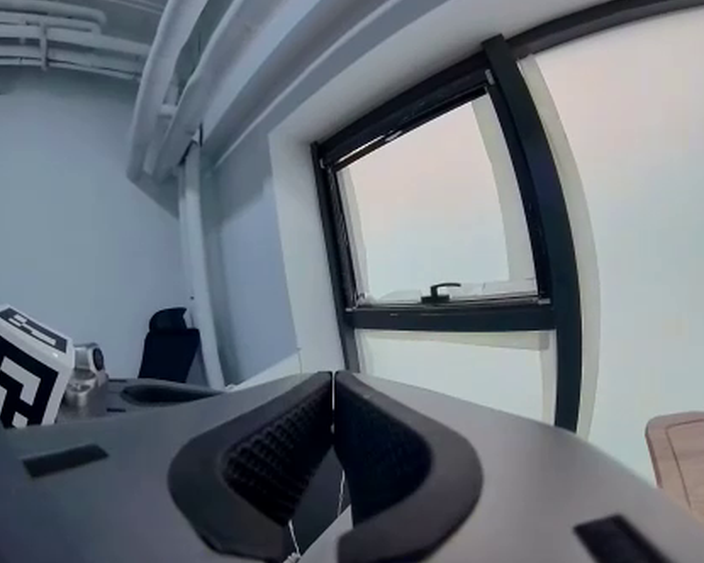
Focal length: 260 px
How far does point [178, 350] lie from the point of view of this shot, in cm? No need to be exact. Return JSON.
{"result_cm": 131}

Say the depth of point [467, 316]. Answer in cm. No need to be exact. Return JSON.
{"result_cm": 89}

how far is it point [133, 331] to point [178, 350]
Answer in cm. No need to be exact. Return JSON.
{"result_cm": 42}

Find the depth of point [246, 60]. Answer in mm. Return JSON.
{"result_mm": 752}

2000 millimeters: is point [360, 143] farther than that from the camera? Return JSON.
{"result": false}

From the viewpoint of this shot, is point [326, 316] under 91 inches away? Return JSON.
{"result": true}

